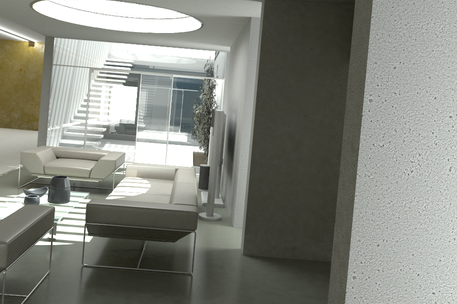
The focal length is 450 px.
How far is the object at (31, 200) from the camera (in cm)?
526.1
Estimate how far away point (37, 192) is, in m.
5.582
